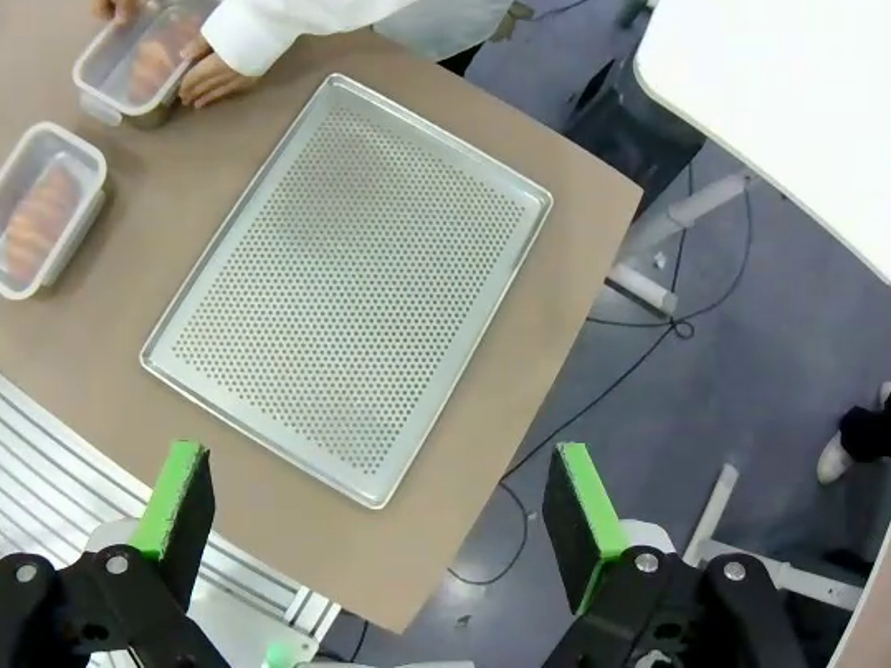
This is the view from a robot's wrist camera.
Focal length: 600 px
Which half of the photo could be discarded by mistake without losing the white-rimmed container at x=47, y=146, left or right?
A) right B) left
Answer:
A)
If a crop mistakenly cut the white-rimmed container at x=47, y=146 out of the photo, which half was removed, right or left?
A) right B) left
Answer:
B)
